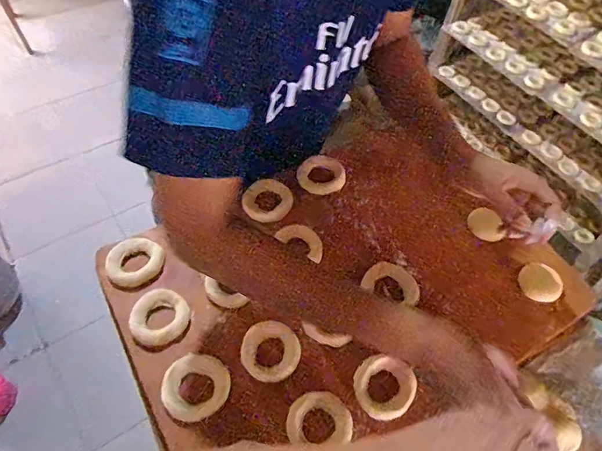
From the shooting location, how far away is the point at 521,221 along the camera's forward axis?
548 mm

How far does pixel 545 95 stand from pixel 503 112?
0.206 m

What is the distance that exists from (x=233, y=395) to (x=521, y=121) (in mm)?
1573

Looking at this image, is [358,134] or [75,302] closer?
[358,134]

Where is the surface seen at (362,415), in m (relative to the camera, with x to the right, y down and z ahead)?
(0.074, 0.227, 0.537)

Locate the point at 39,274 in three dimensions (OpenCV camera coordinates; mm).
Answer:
(-977, 182, 1685)

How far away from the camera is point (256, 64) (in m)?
0.510

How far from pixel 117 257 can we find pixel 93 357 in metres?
1.188

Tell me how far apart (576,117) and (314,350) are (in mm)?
1296

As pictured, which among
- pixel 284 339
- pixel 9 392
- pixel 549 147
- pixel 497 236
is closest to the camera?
pixel 284 339

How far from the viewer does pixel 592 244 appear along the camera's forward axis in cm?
165.7

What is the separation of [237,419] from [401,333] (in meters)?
0.234

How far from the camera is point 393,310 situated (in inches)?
24.27

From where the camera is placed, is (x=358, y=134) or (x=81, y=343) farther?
(x=81, y=343)

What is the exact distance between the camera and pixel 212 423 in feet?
1.735

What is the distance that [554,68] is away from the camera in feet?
5.043

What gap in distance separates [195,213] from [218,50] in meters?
0.259

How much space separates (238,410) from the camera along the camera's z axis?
1.768ft

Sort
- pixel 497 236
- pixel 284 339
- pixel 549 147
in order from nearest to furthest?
pixel 284 339
pixel 497 236
pixel 549 147

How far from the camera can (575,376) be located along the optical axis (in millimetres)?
639

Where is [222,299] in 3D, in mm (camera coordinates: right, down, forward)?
(-108, 102, 620)

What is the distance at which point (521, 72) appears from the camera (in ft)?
4.971
